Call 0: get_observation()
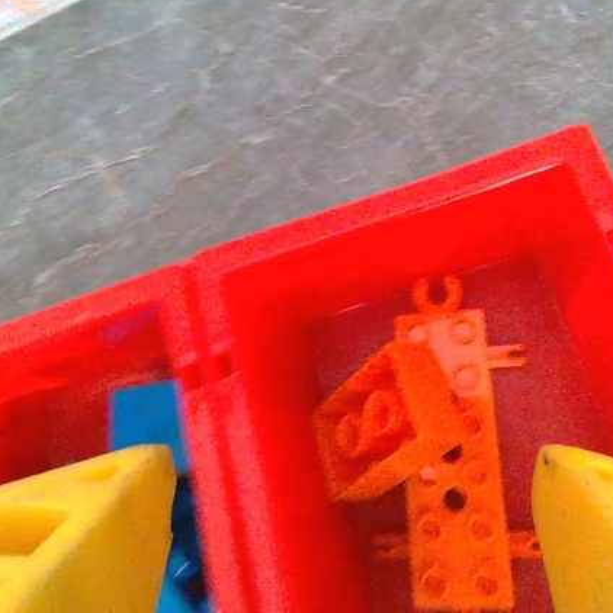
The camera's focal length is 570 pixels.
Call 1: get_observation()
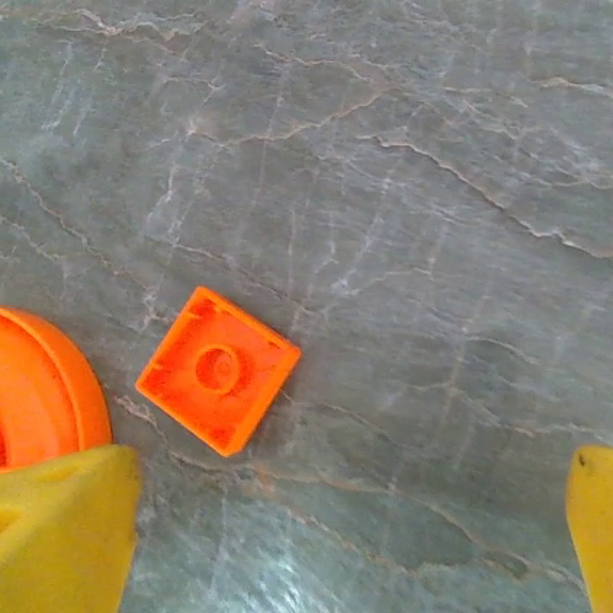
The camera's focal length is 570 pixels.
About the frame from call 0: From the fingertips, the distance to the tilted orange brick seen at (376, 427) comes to 3 in.
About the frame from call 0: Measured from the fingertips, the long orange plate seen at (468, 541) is 4 in away.
